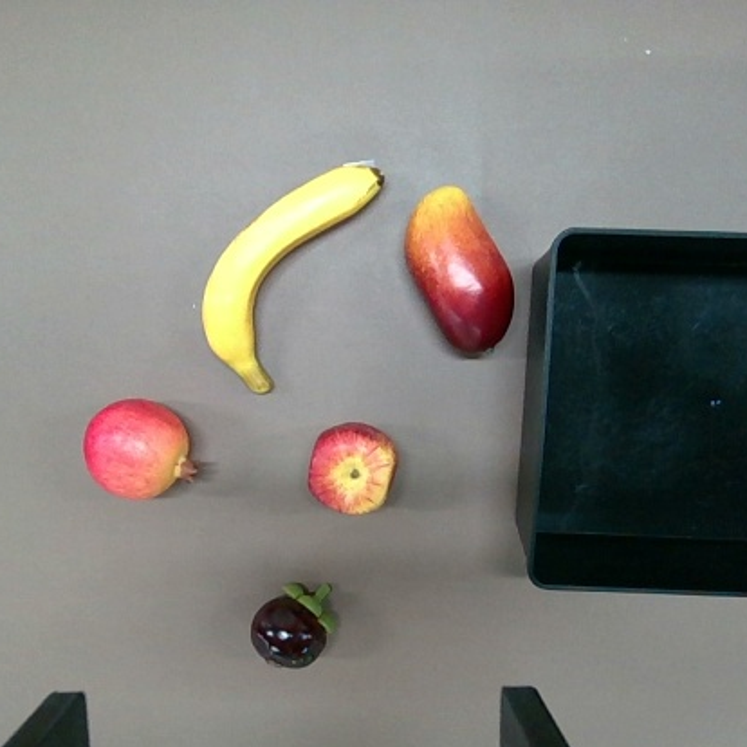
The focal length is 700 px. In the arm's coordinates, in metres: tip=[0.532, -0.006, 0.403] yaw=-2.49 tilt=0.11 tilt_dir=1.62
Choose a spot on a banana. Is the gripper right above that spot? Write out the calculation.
Banana: at (323, 202)
Spot straight below the gripper: (360, 438)
Error right in the image ≈ -0.025 m
Error up in the image ≈ 0.169 m
Image right, in the arm's axes = (cos(yaw), sin(yaw)) = (cos(-2.49), sin(-2.49)) = (-0.795, -0.606)
Image up, in the arm's axes = (-sin(yaw), cos(yaw)) = (0.606, -0.795)
Move = error right · image right + error up · image up = -0.025 · (-0.795, -0.606) + 0.169 · (0.606, -0.795) = (0.122, -0.119) m
Goal = tip + move = (0.532, -0.006) + (0.122, -0.119) = (0.654, -0.125) m
Distance to move = √(0.122² + (-0.119)²) = 0.170 m
Lined up (within 0.02 m)? 0.170 ≥ 0.02, so no
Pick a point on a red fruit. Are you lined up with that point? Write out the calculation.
Red fruit: at (134, 441)
Spot straight below the gripper: (360, 438)
Error right in the image ≈ -0.164 m
Error up in the image ≈ 0.002 m
Image right, in the arm's axes = (cos(yaw), sin(yaw)) = (cos(-2.49), sin(-2.49)) = (-0.795, -0.606)
Image up, in the arm's axes = (-sin(yaw), cos(yaw)) = (0.606, -0.795)
Move = error right · image right + error up · image up = -0.164 · (-0.795, -0.606) + 0.002 · (0.606, -0.795) = (0.132, 0.098) m
Goal = tip + move = (0.532, -0.006) + (0.132, 0.098) = (0.664, 0.092) m
Distance to move = √(0.132² + 0.098²) = 0.164 m
Lined up (within 0.02 m)? 0.164 ≥ 0.02, so no
